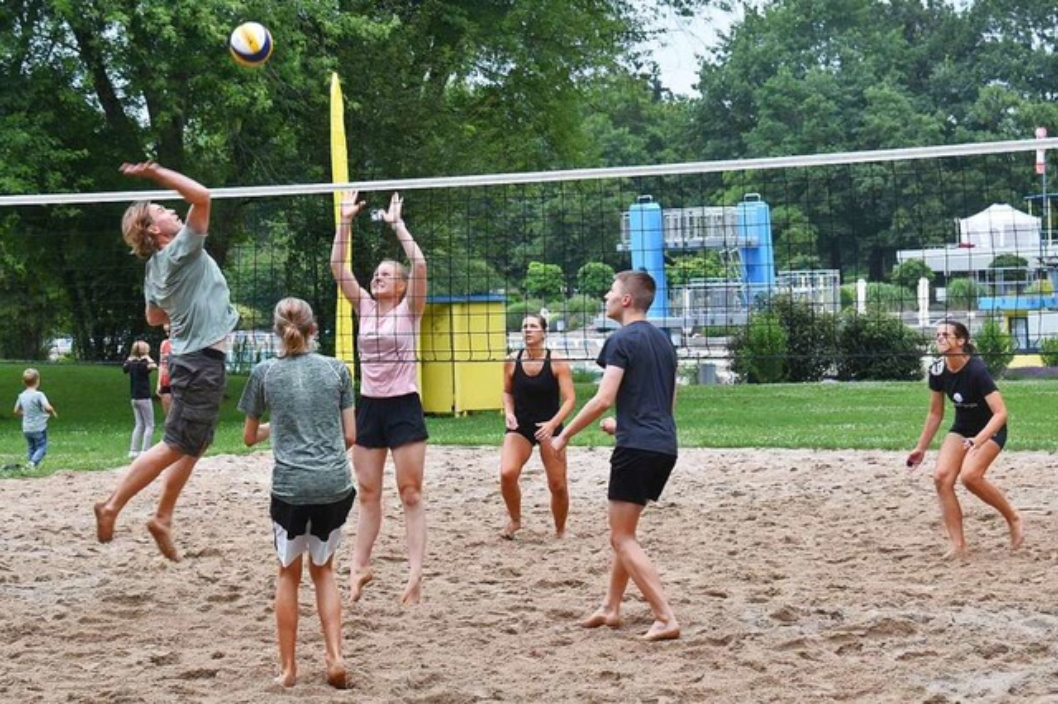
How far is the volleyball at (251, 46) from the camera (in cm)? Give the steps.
Opposite edges: (228, 42), (273, 42)
Physical size ≈ 27.3 cm
Apparent size = 273 - 228 = 45 px
Focal length ≈ 1480 px
Depth = focal length · physical size / apparent size = 1480 · 27.3 / 45 = 897.9 cm
